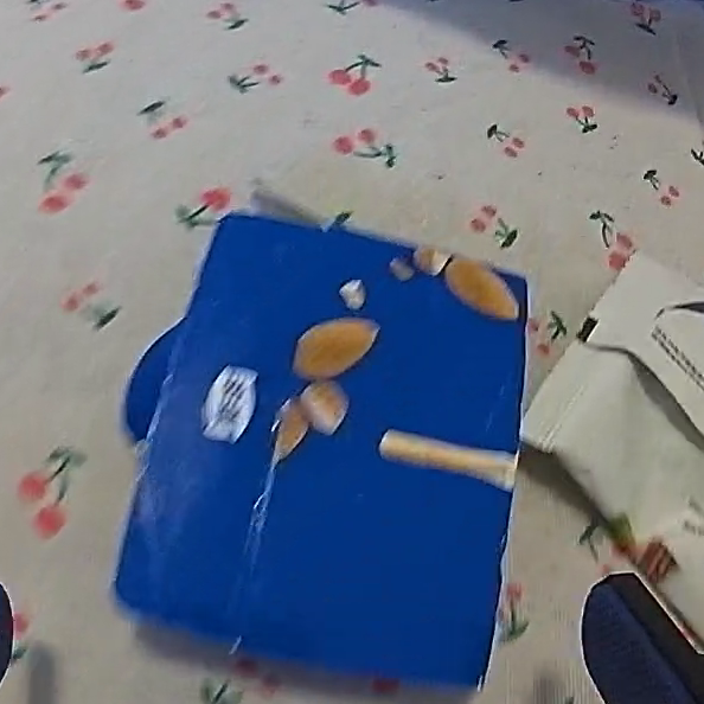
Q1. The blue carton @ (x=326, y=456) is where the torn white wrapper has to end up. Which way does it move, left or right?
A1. left

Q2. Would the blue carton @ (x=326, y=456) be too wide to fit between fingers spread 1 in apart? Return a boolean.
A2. true

